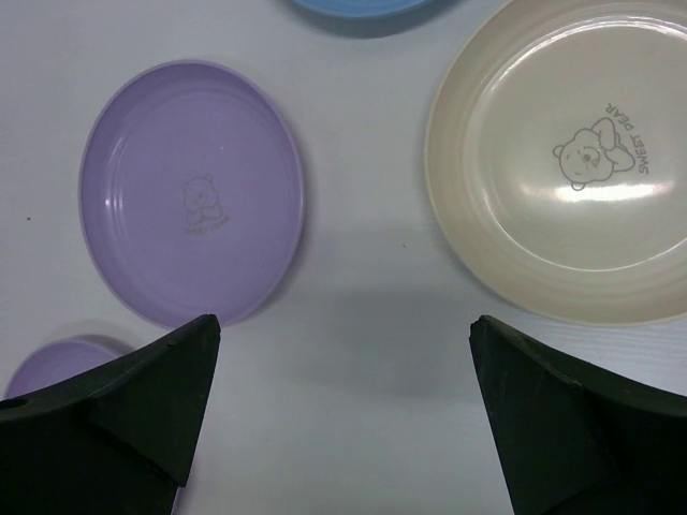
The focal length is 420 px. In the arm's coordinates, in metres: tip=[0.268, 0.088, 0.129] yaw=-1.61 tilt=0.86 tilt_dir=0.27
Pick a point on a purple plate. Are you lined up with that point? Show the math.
Purple plate: pixel (191, 193)
Where the gripper would land, going straight down: (416, 284)
Error right in the image ≈ -0.175 m
Error up in the image ≈ 0.067 m
Image right, in the arm's axes = (cos(yaw), sin(yaw)) = (cos(-1.61), sin(-1.61)) = (-0.039, -0.999)
Image up, in the arm's axes = (-sin(yaw), cos(yaw)) = (0.999, -0.039)
Move = error right * image right + error up * image up = -0.175 * (-0.039, -0.999) + 0.067 * (0.999, -0.039) = (0.074, 0.172) m
Target = tip + move = (0.268, 0.088) + (0.074, 0.172) = (0.342, 0.260) m
Length of the move = sqrt(0.074^2 + 0.172^2) = 0.187 m
Lined up (within 0.02 m)? 0.187 >= 0.02, so no
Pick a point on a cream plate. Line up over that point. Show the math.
Cream plate: pixel (556, 149)
Where the gripper would land, going straight down: (416, 284)
Error right in the image ≈ 0.085 m
Error up in the image ≈ 0.083 m
Image right, in the arm's axes = (cos(yaw), sin(yaw)) = (cos(-1.61), sin(-1.61)) = (-0.039, -0.999)
Image up, in the arm's axes = (-sin(yaw), cos(yaw)) = (0.999, -0.039)
Move = error right * image right + error up * image up = 0.085 * (-0.039, -0.999) + 0.083 * (0.999, -0.039) = (0.080, -0.088) m
Target = tip + move = (0.268, 0.088) + (0.080, -0.088) = (0.348, 0.000) m
Length of the move = sqrt(0.080^2 + (-0.088)^2) = 0.119 m
Lined up already (within 0.02 m)? 0.119 >= 0.02, so no
